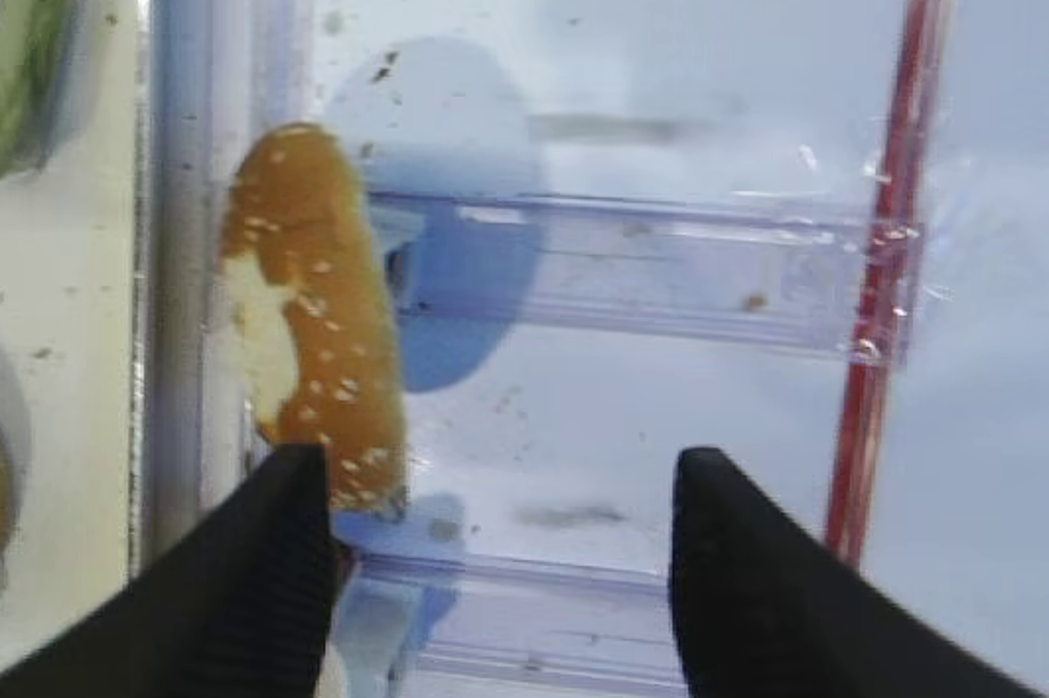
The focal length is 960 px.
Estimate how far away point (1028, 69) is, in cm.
24.0
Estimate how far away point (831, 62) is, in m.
0.245
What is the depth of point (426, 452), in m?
0.277
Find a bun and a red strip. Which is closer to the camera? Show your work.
Bun: pixel (302, 257), depth: about 19.1 cm
Red strip: pixel (888, 257), depth: about 25.2 cm
Depths: 19.1 < 25.2
Closer to the camera: bun
